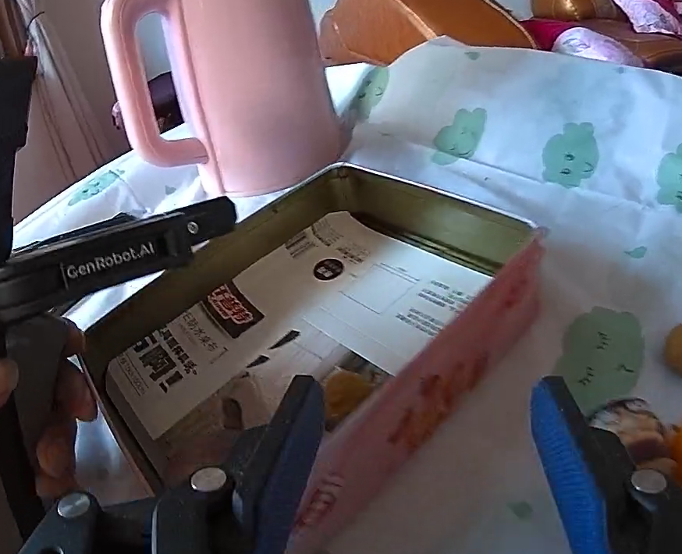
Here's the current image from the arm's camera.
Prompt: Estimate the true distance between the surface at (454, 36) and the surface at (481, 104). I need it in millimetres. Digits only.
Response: 870

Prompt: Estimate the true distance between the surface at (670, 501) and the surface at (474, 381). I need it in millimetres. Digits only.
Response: 143

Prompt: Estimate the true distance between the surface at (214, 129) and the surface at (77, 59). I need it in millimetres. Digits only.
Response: 2169

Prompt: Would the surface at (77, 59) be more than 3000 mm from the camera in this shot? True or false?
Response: false

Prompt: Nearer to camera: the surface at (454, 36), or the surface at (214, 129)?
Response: surface at (214, 129)

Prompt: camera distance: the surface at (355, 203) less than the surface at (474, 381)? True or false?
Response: false

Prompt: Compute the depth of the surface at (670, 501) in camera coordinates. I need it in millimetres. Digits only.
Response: 59

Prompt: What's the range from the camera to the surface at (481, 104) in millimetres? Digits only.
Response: 377

